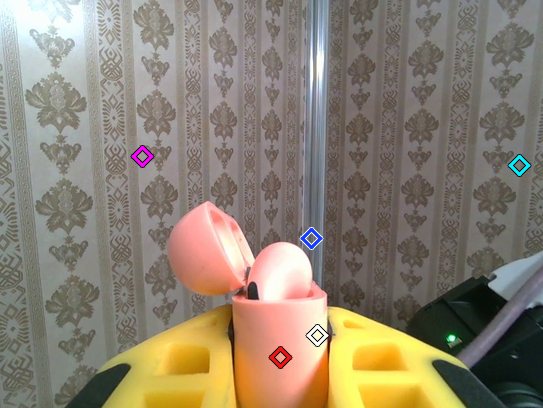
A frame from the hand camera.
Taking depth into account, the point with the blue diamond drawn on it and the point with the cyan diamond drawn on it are 475 mm apart.
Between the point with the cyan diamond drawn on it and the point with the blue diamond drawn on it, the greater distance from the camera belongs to the point with the blue diamond drawn on it.
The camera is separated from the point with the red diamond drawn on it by 65 mm.
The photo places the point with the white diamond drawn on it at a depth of 68 mm.
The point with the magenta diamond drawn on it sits 522 mm from the camera.
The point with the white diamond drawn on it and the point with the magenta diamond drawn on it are 514 mm apart.
